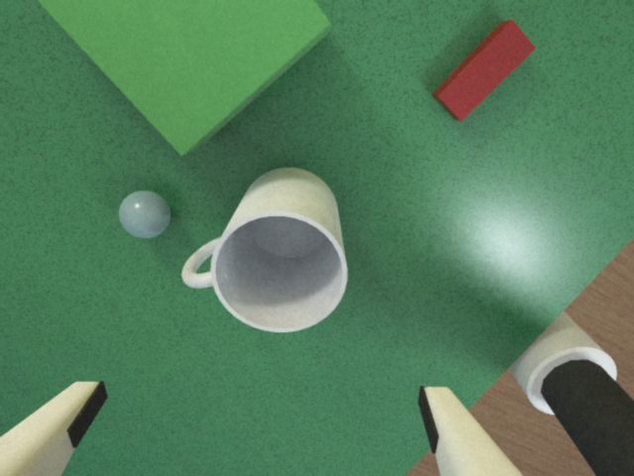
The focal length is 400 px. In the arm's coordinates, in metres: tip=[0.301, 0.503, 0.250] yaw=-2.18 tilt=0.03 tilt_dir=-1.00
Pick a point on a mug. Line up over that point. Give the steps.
Mug: pixel (277, 254)
Going straight down, the gripper lands at: (299, 167)
Offset right in the image ≈ -0.019 m
Offset up in the image ≈ -0.081 m
Image right, in the arm's axes = (cos(yaw), sin(yaw)) = (cos(-2.18), sin(-2.18)) = (-0.572, -0.820)
Image up, in the arm's axes = (-sin(yaw), cos(yaw)) = (0.820, -0.572)
Move = offset right · image right + offset up · image up = -0.019 · (-0.572, -0.820) + (-0.081) · (0.820, -0.572) = (-0.056, 0.062) m
Target = tip + move = (0.301, 0.503) + (-0.056, 0.062) = (0.245, 0.565) m
Length of the move = √((-0.056)² + 0.062²) = 0.084 m
Lined up before the move (within 0.02 m)? 0.084 ≥ 0.02, so no
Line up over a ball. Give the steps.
Ball: pixel (145, 214)
Going straight down, the gripper lands at: (299, 167)
Offset right in the image ≈ -0.121 m
Offset up in the image ≈ -0.031 m
Image right, in the arm's axes = (cos(yaw), sin(yaw)) = (cos(-2.18), sin(-2.18)) = (-0.572, -0.820)
Image up, in the arm's axes = (-sin(yaw), cos(yaw)) = (0.820, -0.572)
Move = offset right · image right + offset up · image up = -0.121 · (-0.572, -0.820) + (-0.031) · (0.820, -0.572) = (0.044, 0.117) m
Target = tip + move = (0.301, 0.503) + (0.044, 0.117) = (0.345, 0.620) m
Length of the move = √(0.044² + 0.117²) = 0.125 m
Lined up before the move (within 0.02 m)? 0.125 ≥ 0.02, so no
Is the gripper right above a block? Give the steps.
Block: pixel (483, 69)
Going straight down, the gripper lands at: (299, 167)
Offset right in the image ≈ 0.138 m
Offset up in the image ≈ 0.079 m
Image right, in the arm's axes = (cos(yaw), sin(yaw)) = (cos(-2.18), sin(-2.18)) = (-0.572, -0.820)
Image up, in the arm's axes = (-sin(yaw), cos(yaw)) = (0.820, -0.572)
Move = offset right · image right + offset up · image up = 0.138 · (-0.572, -0.820) + 0.079 · (0.820, -0.572) = (-0.014, -0.158) m
Target = tip + move = (0.301, 0.503) + (-0.014, -0.158) = (0.287, 0.345) m
Length of the move = √((-0.014)² + (-0.158)²) = 0.159 m
Lined up (within 0.02 m)? 0.159 ≥ 0.02, so no
